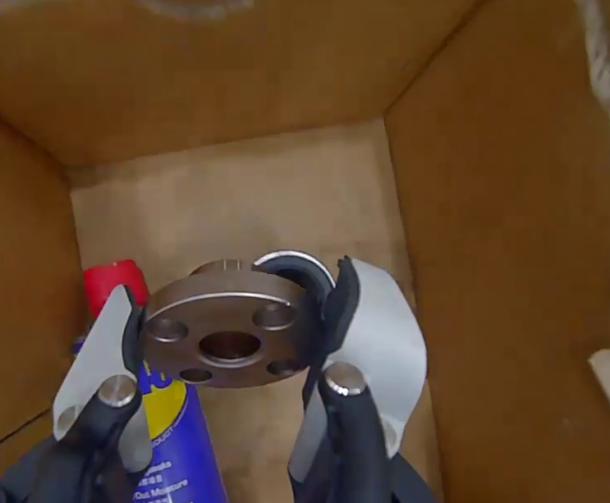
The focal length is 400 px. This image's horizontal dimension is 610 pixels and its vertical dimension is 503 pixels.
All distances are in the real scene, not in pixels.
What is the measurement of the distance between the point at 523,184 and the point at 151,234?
0.20 m

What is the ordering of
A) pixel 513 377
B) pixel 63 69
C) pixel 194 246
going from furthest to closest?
pixel 194 246 > pixel 513 377 > pixel 63 69

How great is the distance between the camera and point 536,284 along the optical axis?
0.584 ft

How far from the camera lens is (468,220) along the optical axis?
0.703ft

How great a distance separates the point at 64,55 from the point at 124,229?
0.410 feet

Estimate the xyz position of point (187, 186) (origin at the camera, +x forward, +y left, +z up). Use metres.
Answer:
(0.256, 0.081, 0.044)

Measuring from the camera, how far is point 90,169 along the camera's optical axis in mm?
244

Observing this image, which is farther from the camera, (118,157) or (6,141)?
(118,157)

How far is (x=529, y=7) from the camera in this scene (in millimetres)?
159

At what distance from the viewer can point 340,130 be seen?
0.28 meters

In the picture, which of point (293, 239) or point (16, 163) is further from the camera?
point (293, 239)

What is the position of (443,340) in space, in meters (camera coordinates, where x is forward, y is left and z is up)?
(0.251, -0.079, -0.053)

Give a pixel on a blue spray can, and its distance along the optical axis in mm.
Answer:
(179, 463), 183 mm

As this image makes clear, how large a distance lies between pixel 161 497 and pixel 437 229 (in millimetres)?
207

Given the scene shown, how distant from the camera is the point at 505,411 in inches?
8.09

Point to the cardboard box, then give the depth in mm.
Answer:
[523,243], 182 mm

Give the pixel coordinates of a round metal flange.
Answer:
[227,346]

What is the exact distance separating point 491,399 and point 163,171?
0.23 metres

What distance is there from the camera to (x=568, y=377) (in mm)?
167

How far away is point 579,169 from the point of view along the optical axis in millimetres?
152
